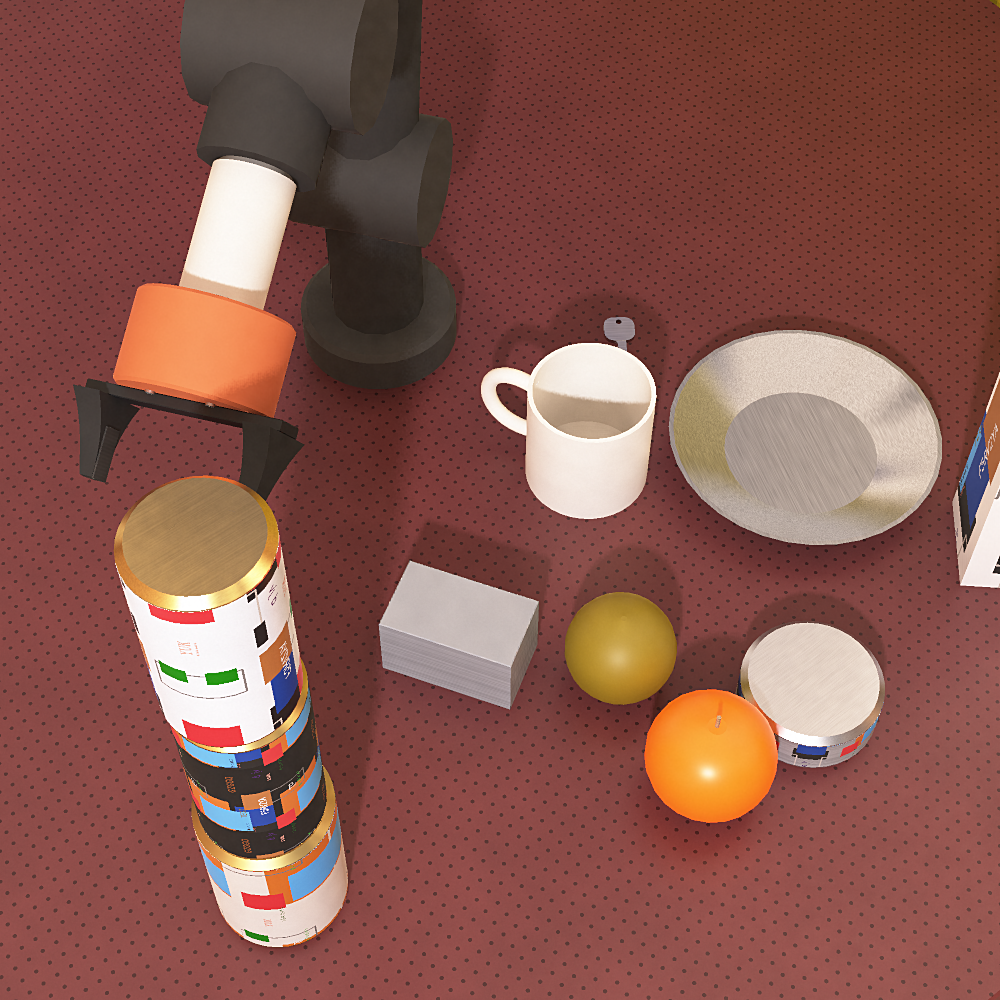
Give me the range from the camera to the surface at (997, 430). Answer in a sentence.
Measured from the camera, the surface at (997, 430) is 41.1 in away.
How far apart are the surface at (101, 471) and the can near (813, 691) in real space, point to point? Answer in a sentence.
The distance separating the surface at (101, 471) and the can near (813, 691) is roughly 16.9 in.
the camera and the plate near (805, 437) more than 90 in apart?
no
